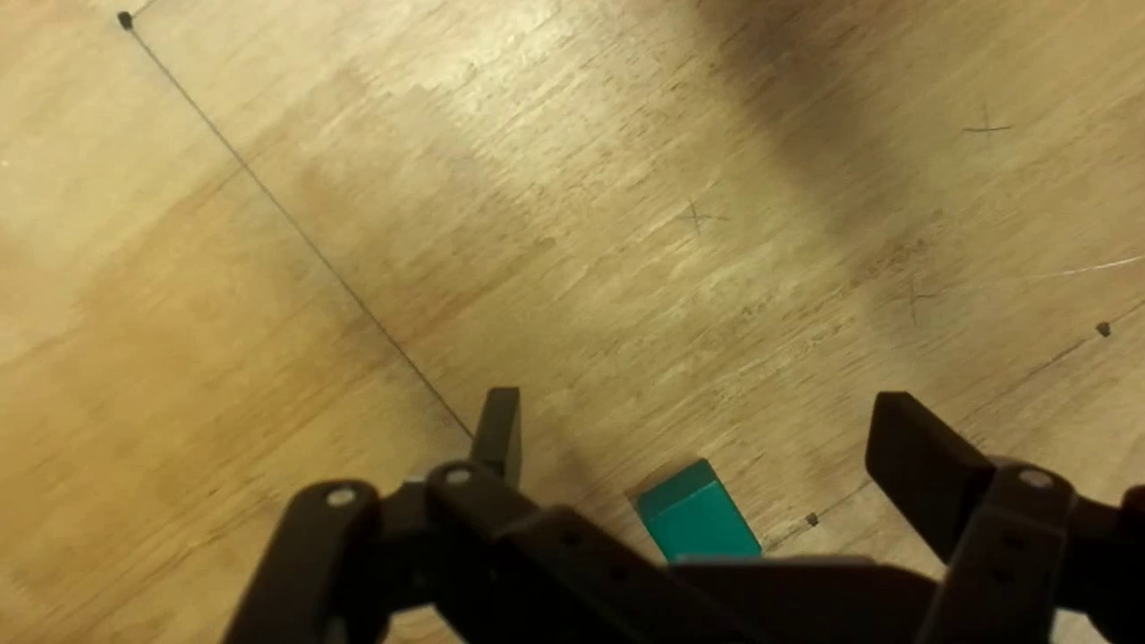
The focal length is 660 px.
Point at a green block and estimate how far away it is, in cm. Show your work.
Pixel: (690, 512)
Edge pixels: (661, 549), (733, 504)
Size in pixels = √((733 - 661)² + (549 - 504)²) = 85 px
Real size ≈ 3.1 cm
Distance from the camera = focal length · real size / size in pixels = 660 · 3.1 / 85 = 24.1 cm
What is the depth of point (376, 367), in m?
0.252
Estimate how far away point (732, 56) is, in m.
0.237
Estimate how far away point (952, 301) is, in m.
0.252
